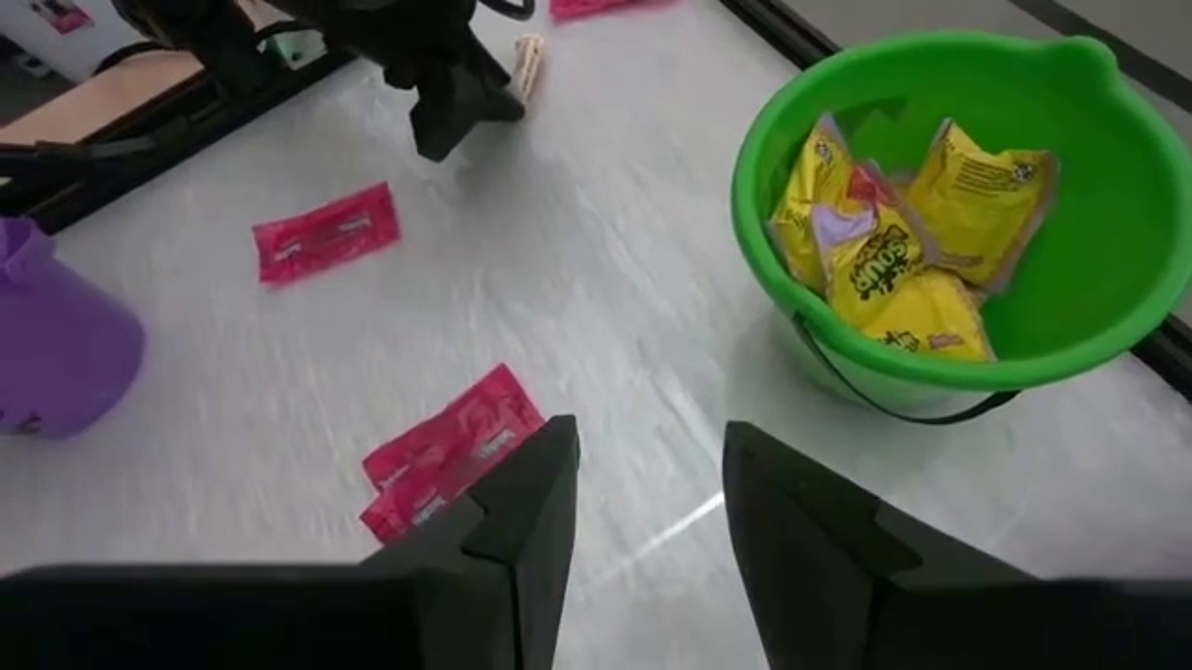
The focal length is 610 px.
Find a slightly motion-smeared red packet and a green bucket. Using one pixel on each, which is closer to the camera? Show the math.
Slightly motion-smeared red packet: at (423, 466), depth ~ 36.7 cm
Green bucket: at (1036, 93), depth ~ 26.3 cm
Depths: 26.3 < 36.7
Closer to the camera: green bucket
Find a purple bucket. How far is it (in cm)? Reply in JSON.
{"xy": [71, 335], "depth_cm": 39.4}
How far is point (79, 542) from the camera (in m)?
0.40
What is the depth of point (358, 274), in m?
0.45
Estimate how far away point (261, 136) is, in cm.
52.8
